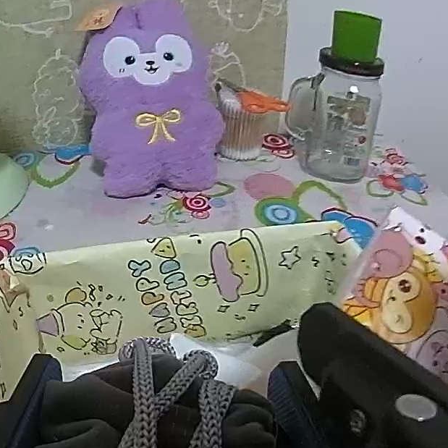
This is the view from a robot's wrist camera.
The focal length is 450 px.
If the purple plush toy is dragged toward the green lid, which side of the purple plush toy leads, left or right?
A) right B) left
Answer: A
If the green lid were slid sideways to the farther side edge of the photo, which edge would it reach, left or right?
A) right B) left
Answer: B
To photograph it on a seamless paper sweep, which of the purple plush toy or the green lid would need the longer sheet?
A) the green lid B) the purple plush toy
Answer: B
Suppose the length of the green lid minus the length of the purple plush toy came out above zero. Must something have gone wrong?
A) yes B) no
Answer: A
